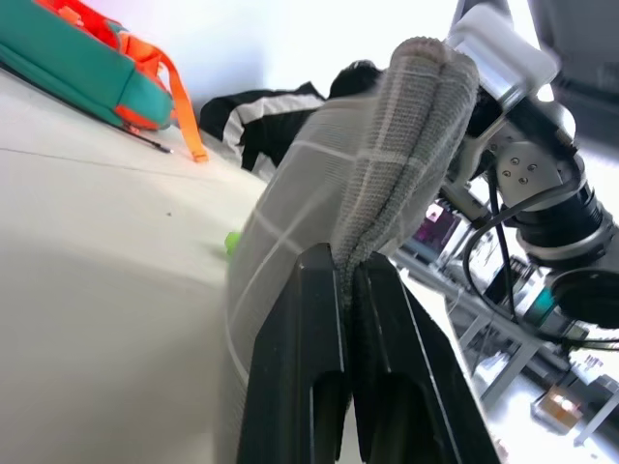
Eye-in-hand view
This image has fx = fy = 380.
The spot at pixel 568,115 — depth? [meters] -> 0.218 m
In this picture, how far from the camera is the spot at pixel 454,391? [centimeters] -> 5.8 cm
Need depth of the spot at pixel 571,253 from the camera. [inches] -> 10.9 in
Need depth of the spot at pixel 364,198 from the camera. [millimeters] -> 82 mm
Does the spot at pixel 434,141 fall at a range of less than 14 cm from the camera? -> Yes
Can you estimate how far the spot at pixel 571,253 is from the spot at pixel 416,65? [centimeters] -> 26.2 cm
